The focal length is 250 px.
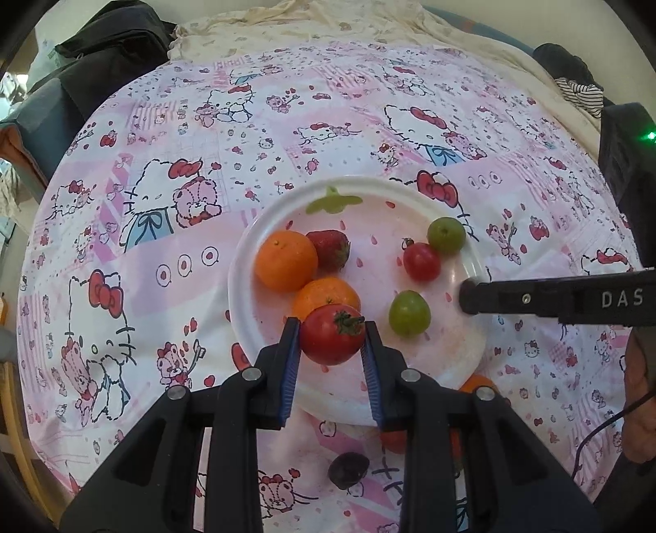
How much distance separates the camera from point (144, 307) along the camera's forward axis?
0.510 ft

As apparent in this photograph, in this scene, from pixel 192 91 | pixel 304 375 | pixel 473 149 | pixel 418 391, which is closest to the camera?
pixel 418 391

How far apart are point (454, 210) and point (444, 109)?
0.226 m

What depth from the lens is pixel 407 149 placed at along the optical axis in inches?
9.61

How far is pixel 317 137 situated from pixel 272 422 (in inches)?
10.95

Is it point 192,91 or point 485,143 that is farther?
point 192,91

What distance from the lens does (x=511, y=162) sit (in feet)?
0.853

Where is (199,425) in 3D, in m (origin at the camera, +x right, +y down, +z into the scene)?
(-0.042, 0.052, 0.061)

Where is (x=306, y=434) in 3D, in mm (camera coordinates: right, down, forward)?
(-15, 109, 133)

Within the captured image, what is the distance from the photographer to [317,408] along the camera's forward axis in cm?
12.9

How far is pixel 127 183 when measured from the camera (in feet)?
0.667

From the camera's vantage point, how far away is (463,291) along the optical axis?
0.149m

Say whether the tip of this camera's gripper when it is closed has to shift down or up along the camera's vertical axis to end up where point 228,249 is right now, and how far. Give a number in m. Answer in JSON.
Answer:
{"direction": "up", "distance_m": 0.045}

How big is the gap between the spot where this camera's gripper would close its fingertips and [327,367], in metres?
0.048

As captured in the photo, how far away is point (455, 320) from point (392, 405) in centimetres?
13.8

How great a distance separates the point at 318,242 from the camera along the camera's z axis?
184 mm

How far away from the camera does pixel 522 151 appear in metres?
0.281

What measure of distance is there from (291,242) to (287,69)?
1.362 ft

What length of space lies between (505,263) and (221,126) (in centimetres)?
36.4

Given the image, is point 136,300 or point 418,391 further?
point 136,300

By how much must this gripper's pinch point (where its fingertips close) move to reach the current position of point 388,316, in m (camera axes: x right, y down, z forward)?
(0.042, 0.002, 0.041)

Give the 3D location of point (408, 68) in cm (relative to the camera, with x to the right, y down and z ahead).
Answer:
(17.3, -42.6, 41.0)

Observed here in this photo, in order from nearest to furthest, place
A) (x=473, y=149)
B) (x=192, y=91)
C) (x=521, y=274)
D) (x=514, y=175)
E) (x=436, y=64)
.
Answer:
1. (x=521, y=274)
2. (x=514, y=175)
3. (x=473, y=149)
4. (x=192, y=91)
5. (x=436, y=64)

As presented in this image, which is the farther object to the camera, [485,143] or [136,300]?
[485,143]

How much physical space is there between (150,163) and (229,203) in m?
0.146

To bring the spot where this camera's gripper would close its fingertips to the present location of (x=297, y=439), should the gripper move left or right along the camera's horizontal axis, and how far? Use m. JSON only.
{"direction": "left", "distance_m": 0.020}

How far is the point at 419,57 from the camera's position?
51.0 centimetres
